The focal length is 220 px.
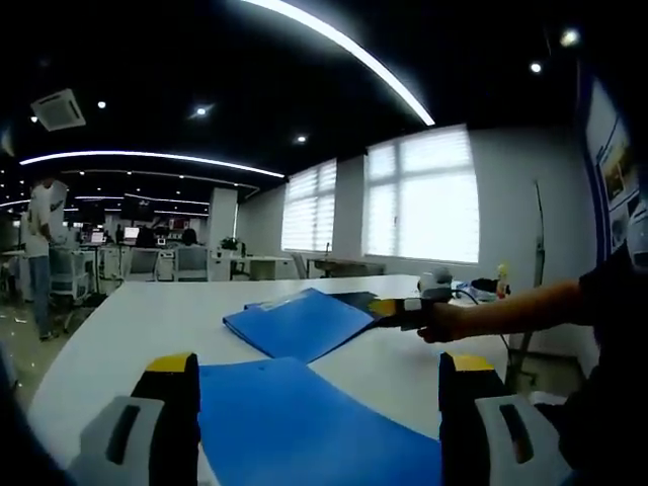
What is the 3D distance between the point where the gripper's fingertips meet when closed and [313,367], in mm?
241

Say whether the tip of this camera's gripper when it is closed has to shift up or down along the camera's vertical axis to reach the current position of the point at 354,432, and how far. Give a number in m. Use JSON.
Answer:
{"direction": "down", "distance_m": 0.138}

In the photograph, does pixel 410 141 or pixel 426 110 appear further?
pixel 410 141

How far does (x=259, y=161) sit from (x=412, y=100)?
357.8 cm

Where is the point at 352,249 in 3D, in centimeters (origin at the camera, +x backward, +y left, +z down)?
(-339.3, -49.2, -11.8)

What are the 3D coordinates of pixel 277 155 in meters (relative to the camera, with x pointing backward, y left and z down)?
(-4.060, 0.923, -2.127)

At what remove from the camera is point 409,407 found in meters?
0.212

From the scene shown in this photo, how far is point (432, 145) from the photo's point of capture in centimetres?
230.6

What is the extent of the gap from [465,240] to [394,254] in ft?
3.358

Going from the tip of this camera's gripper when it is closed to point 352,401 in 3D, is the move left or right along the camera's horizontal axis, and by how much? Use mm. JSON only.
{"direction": "right", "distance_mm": 42}

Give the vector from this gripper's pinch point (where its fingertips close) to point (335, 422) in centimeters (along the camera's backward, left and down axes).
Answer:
(-6.3, -1.8, 13.6)

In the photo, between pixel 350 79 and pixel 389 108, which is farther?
pixel 389 108

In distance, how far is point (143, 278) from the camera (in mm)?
1801

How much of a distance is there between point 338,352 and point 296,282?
0.857m

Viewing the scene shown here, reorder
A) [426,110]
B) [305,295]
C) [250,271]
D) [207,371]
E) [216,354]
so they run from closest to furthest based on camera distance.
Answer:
[207,371], [216,354], [305,295], [426,110], [250,271]

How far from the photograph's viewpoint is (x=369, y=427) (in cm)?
17.8

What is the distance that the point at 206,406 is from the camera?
6.96 inches

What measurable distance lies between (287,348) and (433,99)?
9.633 ft

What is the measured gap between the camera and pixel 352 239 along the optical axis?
3403mm

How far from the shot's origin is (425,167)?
7.944 feet

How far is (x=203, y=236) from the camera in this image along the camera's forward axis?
5478 millimetres

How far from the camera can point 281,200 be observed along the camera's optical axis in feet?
17.273

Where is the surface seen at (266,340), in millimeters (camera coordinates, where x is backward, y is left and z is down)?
(-391, 109, 165)

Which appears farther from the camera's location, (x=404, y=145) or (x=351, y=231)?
(x=351, y=231)

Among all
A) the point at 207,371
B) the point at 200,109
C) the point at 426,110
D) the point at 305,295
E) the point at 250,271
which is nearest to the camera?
the point at 207,371

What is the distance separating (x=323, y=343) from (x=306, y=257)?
12.877 ft

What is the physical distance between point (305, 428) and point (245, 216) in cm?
700.4
